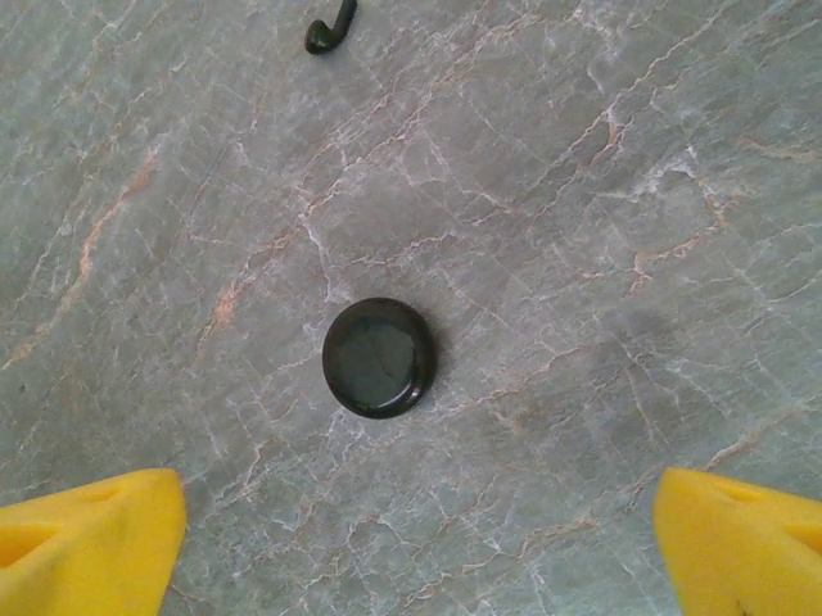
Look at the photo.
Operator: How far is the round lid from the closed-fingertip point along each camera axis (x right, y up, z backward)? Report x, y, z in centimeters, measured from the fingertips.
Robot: (-1.5, 1.7, -10.5)
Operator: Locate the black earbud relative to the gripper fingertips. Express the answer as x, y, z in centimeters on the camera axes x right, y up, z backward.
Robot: (-4.4, 16.0, -14.1)
